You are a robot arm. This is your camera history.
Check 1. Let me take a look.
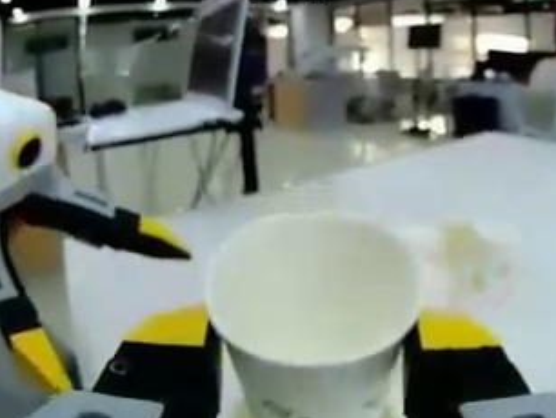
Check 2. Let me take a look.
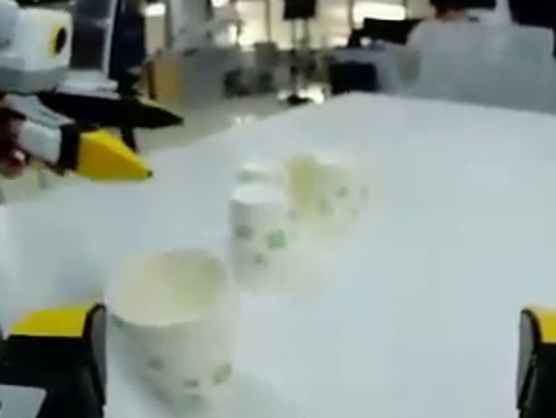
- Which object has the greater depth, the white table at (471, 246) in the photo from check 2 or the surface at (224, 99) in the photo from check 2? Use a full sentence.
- In terms of distance to the camera, between the white table at (471, 246) in the photo from check 2 and the surface at (224, 99) in the photo from check 2 the larger belongs to the surface at (224, 99) in the photo from check 2.
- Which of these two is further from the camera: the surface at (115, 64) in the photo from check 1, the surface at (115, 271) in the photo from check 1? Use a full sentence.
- Comparing how far the surface at (115, 64) in the photo from check 1 and the surface at (115, 271) in the photo from check 1 are from the camera, the farther is the surface at (115, 64) in the photo from check 1.
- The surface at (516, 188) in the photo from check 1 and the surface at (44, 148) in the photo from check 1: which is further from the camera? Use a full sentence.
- Between the surface at (44, 148) in the photo from check 1 and the surface at (516, 188) in the photo from check 1, the one that lies farther from the camera is the surface at (516, 188) in the photo from check 1.
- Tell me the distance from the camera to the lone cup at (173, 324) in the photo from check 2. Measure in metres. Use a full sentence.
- The lone cup at (173, 324) in the photo from check 2 appears at a camera distance of 0.17 m.
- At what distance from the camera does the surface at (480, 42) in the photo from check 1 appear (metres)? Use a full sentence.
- The camera sees the surface at (480, 42) in the photo from check 1 at a depth of 4.79 m.
